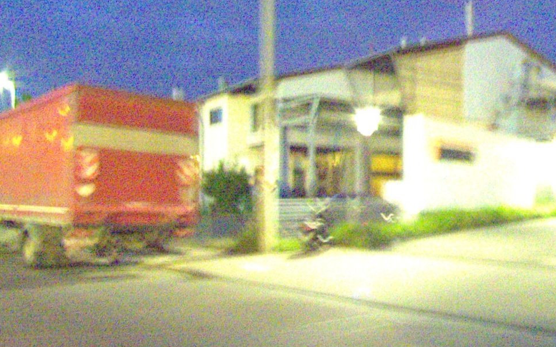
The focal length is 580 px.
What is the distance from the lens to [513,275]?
10489 millimetres

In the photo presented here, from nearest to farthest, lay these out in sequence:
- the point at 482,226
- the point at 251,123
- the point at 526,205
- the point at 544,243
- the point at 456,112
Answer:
the point at 544,243 < the point at 482,226 < the point at 526,205 < the point at 456,112 < the point at 251,123

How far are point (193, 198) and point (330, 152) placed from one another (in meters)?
31.2

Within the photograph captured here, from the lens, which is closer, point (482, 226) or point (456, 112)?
point (482, 226)

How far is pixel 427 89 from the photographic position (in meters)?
36.2

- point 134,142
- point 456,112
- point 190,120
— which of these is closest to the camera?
point 134,142

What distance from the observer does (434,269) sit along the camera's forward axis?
37.4ft

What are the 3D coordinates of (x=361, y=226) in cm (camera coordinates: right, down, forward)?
(242, 149, 1640)

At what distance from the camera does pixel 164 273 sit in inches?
503

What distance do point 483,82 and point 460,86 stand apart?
2.19 meters

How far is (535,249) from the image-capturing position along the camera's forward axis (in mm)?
13388

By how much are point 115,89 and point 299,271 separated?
5.03 meters

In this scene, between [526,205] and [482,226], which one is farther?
[526,205]

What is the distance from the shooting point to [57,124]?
1193 centimetres

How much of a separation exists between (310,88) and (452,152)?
62.8 ft

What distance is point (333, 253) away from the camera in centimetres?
1446

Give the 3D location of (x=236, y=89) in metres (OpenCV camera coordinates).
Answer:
(-2.55, -5.31, 38.25)

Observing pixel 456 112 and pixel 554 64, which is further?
pixel 554 64

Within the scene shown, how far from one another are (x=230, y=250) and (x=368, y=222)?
148 inches

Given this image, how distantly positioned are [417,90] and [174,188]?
87.2 feet

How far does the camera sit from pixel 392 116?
41281 millimetres

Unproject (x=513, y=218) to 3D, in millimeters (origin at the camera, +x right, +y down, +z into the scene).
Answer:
(9513, 1770, 22213)

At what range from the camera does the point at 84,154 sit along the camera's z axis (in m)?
11.2
